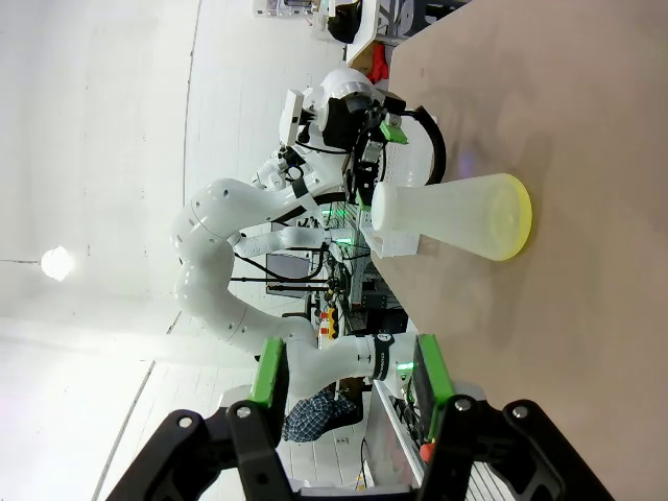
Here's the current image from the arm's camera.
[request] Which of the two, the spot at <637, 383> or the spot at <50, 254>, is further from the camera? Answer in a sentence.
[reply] The spot at <50, 254> lies farther out.
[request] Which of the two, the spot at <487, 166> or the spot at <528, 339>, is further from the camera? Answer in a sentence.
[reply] The spot at <487, 166> lies farther out.
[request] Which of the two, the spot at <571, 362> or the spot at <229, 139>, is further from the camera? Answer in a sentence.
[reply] The spot at <229, 139> lies farther out.
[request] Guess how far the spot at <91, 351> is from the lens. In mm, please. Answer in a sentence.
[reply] It's about 3494 millimeters away.
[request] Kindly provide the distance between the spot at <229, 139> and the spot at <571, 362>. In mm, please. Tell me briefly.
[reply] Roughly 4228 millimeters.
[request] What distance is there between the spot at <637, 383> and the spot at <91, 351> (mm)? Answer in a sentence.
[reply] I'd say 4524 millimeters.
